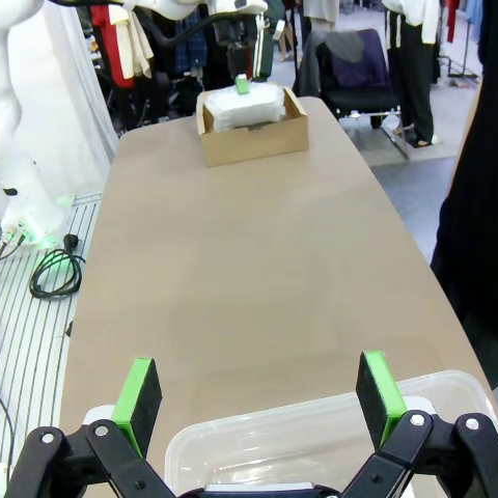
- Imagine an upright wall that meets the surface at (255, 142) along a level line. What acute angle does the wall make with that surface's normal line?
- 89°.
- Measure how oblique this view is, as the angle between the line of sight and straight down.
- 45°.
